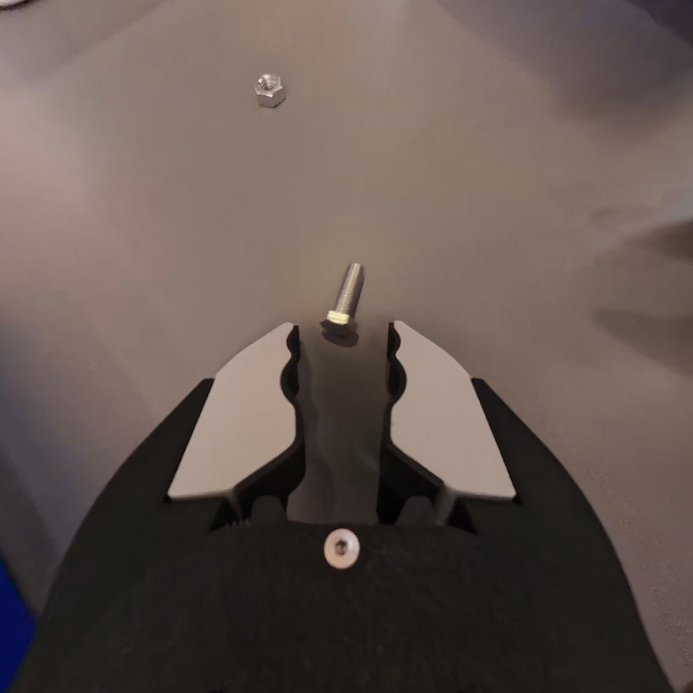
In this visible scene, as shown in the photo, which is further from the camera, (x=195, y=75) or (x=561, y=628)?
(x=195, y=75)

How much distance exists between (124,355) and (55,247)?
0.082m

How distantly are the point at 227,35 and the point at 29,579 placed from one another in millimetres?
332

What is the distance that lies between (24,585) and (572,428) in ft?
0.891

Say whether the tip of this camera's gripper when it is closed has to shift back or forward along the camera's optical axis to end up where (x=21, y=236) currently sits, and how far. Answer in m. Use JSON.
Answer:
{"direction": "forward", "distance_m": 0.028}

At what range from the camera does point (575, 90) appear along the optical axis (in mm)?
177

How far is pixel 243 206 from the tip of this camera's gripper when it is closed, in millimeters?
97

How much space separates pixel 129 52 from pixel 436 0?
0.683 ft

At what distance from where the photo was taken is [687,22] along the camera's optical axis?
18.3 centimetres

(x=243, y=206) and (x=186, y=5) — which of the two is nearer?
(x=243, y=206)

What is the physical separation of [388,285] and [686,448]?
161mm

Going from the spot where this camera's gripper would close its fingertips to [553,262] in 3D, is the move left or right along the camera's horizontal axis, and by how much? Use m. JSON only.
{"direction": "right", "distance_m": 0.113}

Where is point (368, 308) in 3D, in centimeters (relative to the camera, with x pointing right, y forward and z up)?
(1.2, 15.6, 2.1)

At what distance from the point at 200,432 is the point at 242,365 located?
0.092 ft

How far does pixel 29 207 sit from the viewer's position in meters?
0.175

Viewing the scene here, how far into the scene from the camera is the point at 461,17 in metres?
0.191

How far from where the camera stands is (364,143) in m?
0.176

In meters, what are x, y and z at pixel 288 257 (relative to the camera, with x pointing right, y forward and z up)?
(-0.032, 0.163, 0.050)

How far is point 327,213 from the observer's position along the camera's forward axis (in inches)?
6.60

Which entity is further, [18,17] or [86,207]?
[18,17]

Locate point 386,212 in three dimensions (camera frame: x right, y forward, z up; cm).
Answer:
(2.3, 16.6, 7.7)

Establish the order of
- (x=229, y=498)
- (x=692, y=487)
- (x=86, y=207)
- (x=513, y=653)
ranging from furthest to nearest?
1. (x=86, y=207)
2. (x=692, y=487)
3. (x=229, y=498)
4. (x=513, y=653)

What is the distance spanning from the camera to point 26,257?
6.65 inches

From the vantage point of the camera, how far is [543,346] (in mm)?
149

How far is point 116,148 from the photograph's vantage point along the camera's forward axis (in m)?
0.181

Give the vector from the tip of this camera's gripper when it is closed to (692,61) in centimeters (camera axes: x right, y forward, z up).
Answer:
(21.2, 3.4, 16.4)

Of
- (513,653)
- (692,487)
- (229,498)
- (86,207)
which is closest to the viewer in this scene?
(513,653)
